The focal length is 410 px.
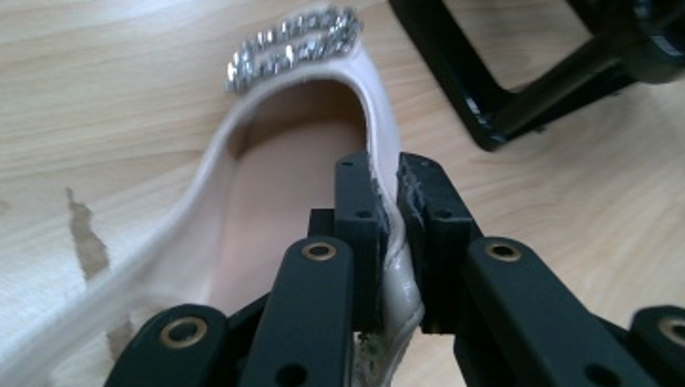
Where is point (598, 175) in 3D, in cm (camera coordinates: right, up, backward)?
(19.1, 1.4, -30.4)

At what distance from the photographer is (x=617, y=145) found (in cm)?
33.3

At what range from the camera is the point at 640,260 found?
28.7 cm

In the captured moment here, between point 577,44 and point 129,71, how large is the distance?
37.2cm

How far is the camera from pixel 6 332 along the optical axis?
0.130 m

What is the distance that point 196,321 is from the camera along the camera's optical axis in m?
0.062

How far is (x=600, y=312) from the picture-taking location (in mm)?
250

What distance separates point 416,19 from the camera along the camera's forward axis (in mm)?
268

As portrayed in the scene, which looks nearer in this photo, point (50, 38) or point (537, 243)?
point (50, 38)

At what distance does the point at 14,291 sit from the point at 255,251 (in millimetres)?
82

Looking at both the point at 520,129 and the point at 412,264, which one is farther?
the point at 520,129

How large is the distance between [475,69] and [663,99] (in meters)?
0.265

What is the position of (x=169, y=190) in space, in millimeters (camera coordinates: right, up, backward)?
(-71, 1, -170)

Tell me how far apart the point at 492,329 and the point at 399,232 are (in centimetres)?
3.3

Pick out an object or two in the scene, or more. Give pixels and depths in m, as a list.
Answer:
- sparkly buckle (295, 44): 0.177 m
- pale heeled shoe (274, 183): 0.184 m

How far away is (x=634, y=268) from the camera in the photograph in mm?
280

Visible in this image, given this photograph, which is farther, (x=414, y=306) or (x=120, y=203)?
(x=120, y=203)

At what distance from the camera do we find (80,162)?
6.30 inches
